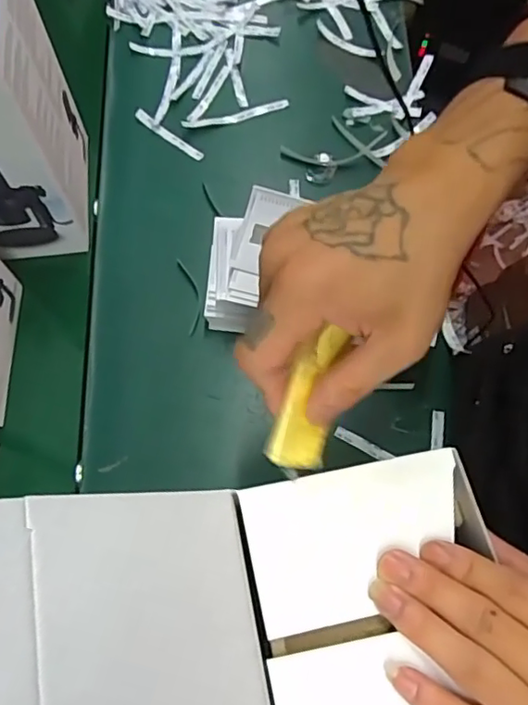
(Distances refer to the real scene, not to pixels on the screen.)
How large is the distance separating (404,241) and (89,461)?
370 millimetres

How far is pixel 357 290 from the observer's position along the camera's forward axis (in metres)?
0.24

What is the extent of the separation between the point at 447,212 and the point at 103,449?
37.4 centimetres

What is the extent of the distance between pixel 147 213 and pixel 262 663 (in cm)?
46.1

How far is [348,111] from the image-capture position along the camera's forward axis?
2.137ft

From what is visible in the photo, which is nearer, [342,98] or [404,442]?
[404,442]

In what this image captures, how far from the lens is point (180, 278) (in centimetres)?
57.9

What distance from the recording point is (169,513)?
24.9cm

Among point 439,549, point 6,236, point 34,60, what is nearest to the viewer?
point 439,549

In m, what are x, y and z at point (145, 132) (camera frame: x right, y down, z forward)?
(-0.131, -0.242, 0.637)

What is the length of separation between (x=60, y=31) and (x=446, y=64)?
23.68 inches

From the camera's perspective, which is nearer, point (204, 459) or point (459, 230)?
point (459, 230)

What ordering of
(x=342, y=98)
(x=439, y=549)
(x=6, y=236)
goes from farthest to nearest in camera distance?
(x=342, y=98), (x=6, y=236), (x=439, y=549)

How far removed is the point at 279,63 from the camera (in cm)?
67.5

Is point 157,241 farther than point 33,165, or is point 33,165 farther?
point 157,241

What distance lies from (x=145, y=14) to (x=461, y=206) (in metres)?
0.59

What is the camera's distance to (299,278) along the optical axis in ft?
0.79

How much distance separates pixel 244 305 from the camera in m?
0.52

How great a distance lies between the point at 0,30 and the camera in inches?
16.01

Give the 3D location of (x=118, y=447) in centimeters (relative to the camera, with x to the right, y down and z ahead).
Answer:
(-13.4, 8.8, 51.9)

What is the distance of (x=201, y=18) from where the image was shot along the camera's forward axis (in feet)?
2.27

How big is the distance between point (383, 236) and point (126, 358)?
347 millimetres

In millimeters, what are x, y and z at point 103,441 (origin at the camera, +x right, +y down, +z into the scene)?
(-148, 82, 519)
